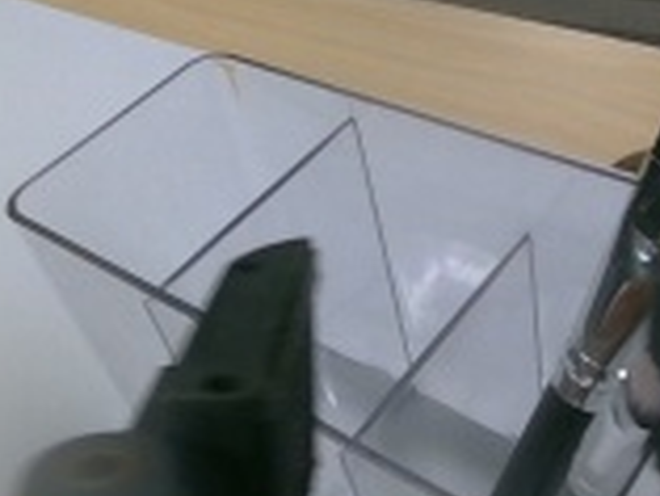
quick check: the spot at pixel column 582, row 334 or the spot at pixel column 338, row 18 closer to cam?
the spot at pixel column 582, row 334
What distance is the spot at pixel column 153, row 35 from the camera at? [centimeters]
47.6cm
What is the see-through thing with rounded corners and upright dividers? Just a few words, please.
A clear divided organizer
Find which of the spot seen at column 607, row 321 and the spot at pixel column 338, row 271 lies farther from the camera.
the spot at pixel column 338, row 271
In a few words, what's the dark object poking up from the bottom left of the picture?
Part of the black gripper
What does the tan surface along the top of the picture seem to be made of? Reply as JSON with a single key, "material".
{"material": "wood or wood-look laminate"}
